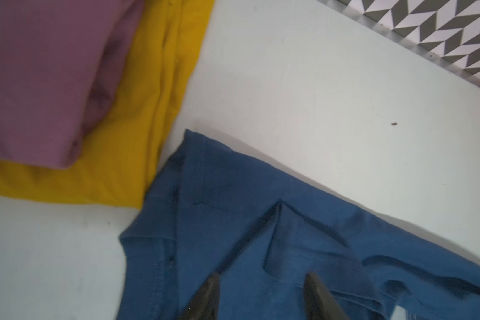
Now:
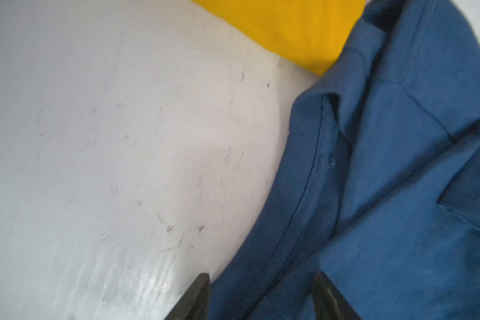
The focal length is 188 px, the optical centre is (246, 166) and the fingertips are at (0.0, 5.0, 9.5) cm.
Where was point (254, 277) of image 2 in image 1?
out of view
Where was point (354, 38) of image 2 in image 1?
[151, 191]
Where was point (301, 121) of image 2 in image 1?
[133, 248]
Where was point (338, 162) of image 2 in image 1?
[174, 264]
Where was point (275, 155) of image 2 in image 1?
[125, 270]
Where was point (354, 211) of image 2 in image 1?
[187, 299]
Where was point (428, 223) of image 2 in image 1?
[262, 286]
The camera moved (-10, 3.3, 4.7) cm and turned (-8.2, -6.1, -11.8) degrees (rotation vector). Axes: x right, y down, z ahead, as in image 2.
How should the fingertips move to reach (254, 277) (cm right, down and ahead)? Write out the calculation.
Match in image 1: out of view, so can't triangulate
Estimated depth ≈ 10.2 cm
Right of the camera ≈ 0.4 cm
Down from the camera ≈ 5.6 cm
Offset = (right, down, depth) − fingertips = (0.4, 5.6, 10.2) − (0.0, 5.0, 9.5) = (0.4, 0.6, 0.7) cm
Between the fingers? yes
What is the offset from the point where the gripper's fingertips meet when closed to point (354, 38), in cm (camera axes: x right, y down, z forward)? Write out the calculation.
Match in image 1: (151, 191)
Lens distortion: small
Without the rotation = (151, 191) rotated by (8.2, 6.1, 11.8) degrees = (175, 147)
Parallax in x = 175 − 354 = -179 px
Pixels from centre = 175 − 246 = -71 px
Depth = (focal length × move right − pixels from centre × move ahead) ÷ parallax = (188 × (-10) − (-71) × 4.7) ÷ (-179) = (-1880 − (-333.7)) ÷ (-179) = -1546.3 ÷ (-179) = 8.6 cm
Right of the camera ≈ 5.0 cm
Down from the camera ≈ -5.5 cm
Offset = (right, down, depth) − fingertips = (5.0, -5.5, 8.6) − (0.0, 5.0, 9.5) = (5.0, -10.5, -0.9) cm
Between the fingers? no
